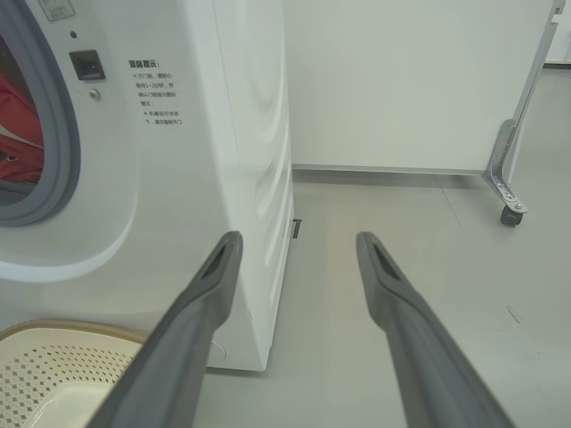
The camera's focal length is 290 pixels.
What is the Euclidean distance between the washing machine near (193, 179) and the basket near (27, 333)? 392 mm.
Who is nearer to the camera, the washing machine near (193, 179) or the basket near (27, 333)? The washing machine.
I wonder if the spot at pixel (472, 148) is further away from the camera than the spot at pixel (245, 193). Yes.
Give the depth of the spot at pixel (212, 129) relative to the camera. 235 mm.
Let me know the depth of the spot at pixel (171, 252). 310 mm.
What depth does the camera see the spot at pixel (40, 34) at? 221 mm.
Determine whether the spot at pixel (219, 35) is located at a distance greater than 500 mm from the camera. No.
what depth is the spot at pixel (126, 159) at 268 mm.
